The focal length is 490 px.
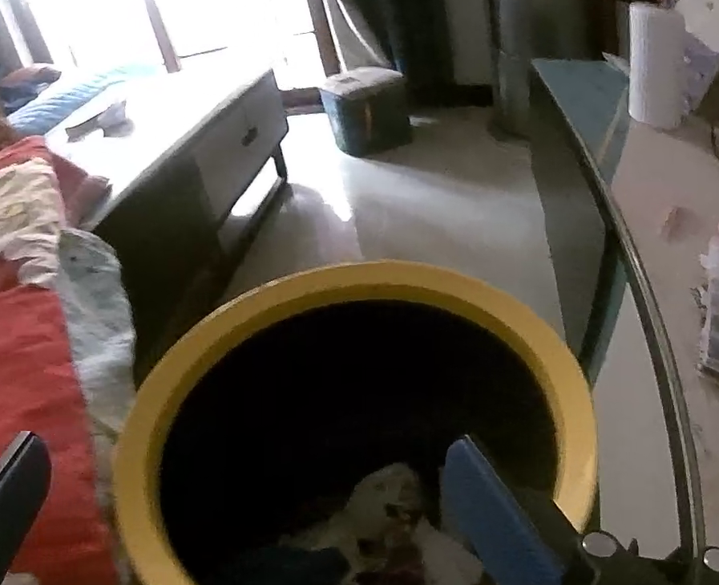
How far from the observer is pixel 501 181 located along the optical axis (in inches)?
57.02

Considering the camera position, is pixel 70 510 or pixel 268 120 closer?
pixel 70 510

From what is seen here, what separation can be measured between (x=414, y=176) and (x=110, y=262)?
1223 millimetres

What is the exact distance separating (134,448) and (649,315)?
0.457 meters

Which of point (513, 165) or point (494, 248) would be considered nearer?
point (494, 248)

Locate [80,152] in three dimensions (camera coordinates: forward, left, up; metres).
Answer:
(1.005, 0.650, 0.344)

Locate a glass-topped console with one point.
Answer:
[676,257]

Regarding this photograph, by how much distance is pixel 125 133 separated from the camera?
105.2 centimetres

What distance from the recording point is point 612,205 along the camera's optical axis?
0.535m

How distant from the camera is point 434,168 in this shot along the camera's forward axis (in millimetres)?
1566

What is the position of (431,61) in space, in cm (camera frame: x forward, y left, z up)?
(176.2, -31.7, 88.6)

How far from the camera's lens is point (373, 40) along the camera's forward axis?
1681 mm

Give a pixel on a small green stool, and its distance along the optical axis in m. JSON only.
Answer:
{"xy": [364, 104], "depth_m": 1.582}

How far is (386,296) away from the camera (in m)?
0.349

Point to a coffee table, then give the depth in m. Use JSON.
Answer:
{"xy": [205, 139], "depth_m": 1.047}

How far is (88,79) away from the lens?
5.556 ft

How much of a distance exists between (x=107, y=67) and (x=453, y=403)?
2.253 m

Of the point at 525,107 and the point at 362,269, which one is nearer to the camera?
the point at 362,269

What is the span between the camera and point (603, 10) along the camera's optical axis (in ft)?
4.224

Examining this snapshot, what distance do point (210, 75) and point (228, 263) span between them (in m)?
0.635

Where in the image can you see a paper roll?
(656, 70)
